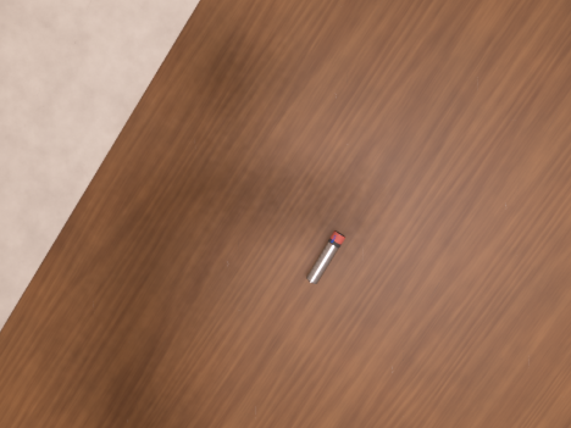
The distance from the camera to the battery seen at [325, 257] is 42 cm.
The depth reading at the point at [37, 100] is 133 cm.
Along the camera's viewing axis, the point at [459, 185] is 42 cm out.
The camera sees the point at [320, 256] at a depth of 42 cm.
